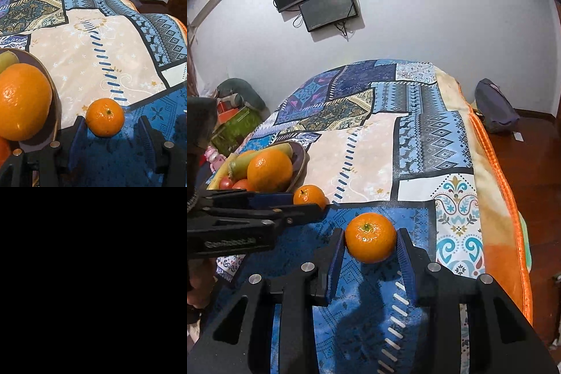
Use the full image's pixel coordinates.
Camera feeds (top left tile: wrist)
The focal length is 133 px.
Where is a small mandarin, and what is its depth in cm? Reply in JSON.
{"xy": [105, 118], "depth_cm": 11.2}
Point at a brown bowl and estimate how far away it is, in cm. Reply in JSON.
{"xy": [43, 67], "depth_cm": 13.9}
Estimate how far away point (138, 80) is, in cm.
16.6
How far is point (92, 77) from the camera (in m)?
0.157
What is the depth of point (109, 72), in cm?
16.3
